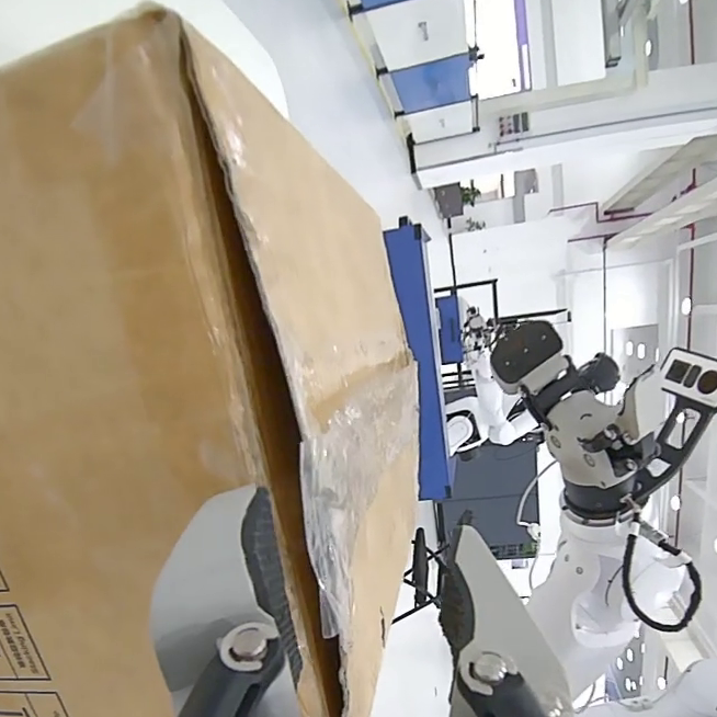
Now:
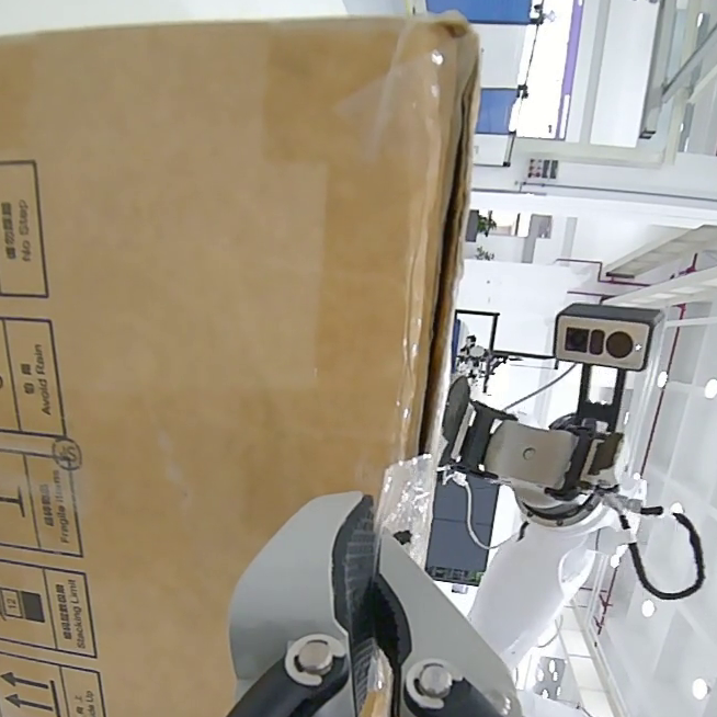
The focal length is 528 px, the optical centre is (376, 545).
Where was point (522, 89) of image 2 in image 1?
[474, 51]
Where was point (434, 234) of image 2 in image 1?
[202, 211]
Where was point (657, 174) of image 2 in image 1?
[632, 99]
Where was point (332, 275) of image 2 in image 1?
[120, 278]
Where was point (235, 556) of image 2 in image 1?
[127, 562]
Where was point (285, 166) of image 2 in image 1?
[50, 190]
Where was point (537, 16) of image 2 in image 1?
out of view
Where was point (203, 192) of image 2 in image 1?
out of view
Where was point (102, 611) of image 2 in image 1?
[39, 637]
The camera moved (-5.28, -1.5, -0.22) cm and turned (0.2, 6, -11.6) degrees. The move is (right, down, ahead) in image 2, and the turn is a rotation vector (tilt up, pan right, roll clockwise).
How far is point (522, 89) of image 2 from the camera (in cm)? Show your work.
In image 1: (474, 51)
Lens distortion: too large to triangulate
Estimated depth ≈ 482.0 cm
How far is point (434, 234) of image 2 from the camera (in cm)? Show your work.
In image 1: (202, 211)
Lens distortion: too large to triangulate
Estimated depth ≈ 12.4 cm
